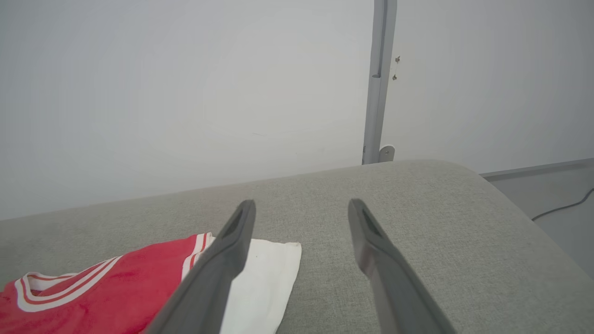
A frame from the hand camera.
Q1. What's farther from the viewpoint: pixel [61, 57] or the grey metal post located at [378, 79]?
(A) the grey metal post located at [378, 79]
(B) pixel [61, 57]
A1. A

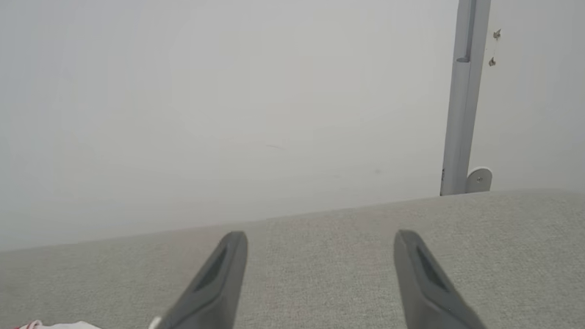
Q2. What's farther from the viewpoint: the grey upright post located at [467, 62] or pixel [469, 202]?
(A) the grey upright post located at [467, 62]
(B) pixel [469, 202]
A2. A

